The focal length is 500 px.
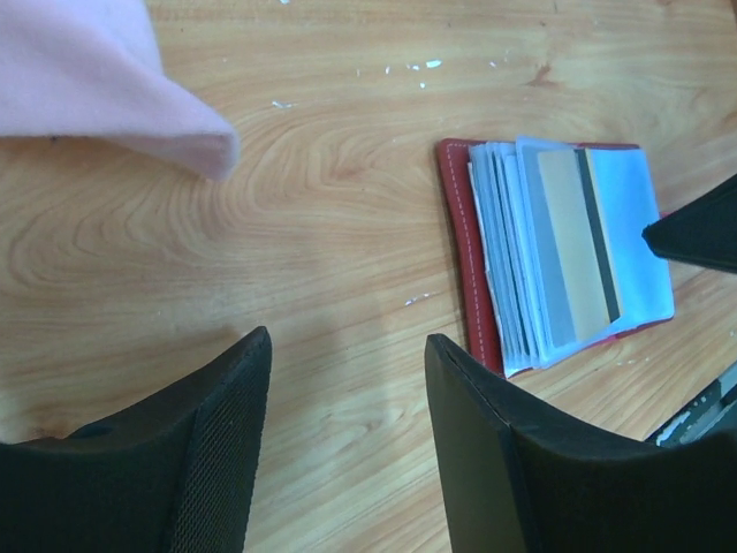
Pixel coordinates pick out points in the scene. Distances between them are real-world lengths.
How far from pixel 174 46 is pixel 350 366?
12.0 centimetres

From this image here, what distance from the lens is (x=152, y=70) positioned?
0.324 feet

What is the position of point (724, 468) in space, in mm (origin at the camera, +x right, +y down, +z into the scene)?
(25, 14, 36)

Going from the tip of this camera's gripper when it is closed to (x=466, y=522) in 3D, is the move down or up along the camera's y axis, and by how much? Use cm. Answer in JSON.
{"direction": "down", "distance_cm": 2.7}

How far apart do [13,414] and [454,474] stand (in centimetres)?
11.0

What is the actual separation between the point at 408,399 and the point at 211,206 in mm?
100

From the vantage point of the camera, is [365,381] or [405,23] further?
[405,23]

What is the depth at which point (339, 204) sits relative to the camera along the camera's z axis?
0.597 ft

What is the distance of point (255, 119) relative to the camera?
6.57 inches

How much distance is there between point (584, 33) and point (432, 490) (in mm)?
258

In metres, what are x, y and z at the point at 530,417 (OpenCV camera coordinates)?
(0.028, 0.025, 0.087)

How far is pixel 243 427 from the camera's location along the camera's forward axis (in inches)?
4.30

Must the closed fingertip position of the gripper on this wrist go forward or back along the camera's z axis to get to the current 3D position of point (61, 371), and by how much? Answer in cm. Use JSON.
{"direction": "back", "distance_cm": 2.1}

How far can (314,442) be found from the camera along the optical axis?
0.167 m

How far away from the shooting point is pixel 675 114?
33.5 cm

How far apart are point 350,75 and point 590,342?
0.512 ft

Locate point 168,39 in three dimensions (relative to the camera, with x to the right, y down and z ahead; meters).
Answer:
(-0.063, -0.074, 0.153)

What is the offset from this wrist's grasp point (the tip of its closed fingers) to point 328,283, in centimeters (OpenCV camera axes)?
(-0.8, -1.7, 2.7)

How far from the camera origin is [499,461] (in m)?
0.076

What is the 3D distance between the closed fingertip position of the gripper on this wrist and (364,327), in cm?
3.4

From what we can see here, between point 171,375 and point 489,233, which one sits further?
point 489,233

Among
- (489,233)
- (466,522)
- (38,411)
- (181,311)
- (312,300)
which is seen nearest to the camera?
(466,522)

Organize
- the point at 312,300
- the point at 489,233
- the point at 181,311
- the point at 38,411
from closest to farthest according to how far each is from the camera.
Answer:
the point at 38,411 < the point at 181,311 < the point at 312,300 < the point at 489,233

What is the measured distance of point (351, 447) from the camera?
0.572 feet

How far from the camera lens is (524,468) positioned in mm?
65

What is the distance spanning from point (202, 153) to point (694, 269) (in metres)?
0.325

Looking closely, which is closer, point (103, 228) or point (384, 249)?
point (103, 228)
